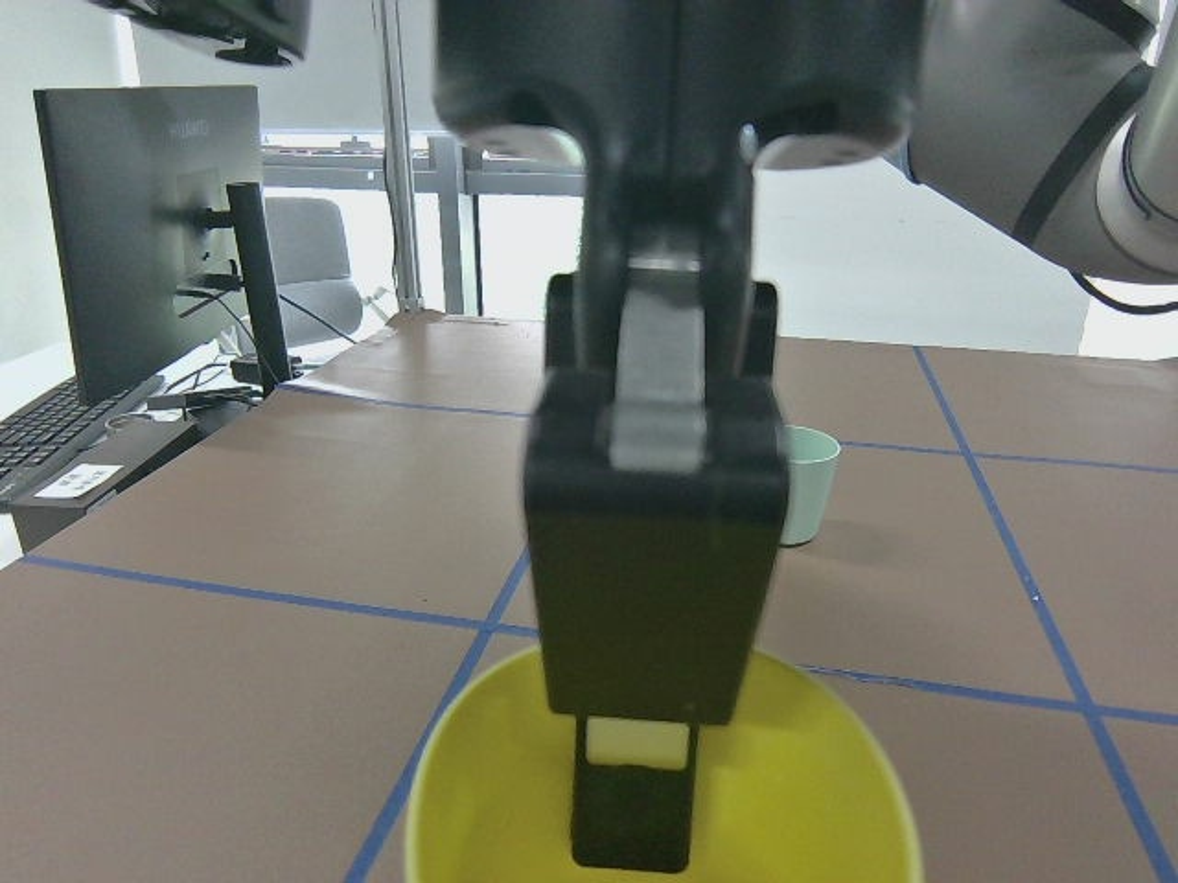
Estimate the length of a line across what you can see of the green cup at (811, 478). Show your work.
Actual size ≈ 9.8 cm
Endpoints: (809, 542), (813, 430)
Size in the image = √((813 − 809)² + (542 − 430)²) = 112 px
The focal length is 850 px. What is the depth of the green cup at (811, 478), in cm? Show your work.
Distance from the camera = focal length × actual size / size in the image = 850 × 9.8 / 112 = 74.4 cm
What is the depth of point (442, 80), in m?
0.129
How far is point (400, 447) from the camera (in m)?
0.903
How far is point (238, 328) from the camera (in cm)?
120.9
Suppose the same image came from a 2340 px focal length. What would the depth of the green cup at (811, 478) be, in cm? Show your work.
Distance from the camera = focal length × actual size / size in the image = 2340 × 9.8 / 112 = 204.8 cm
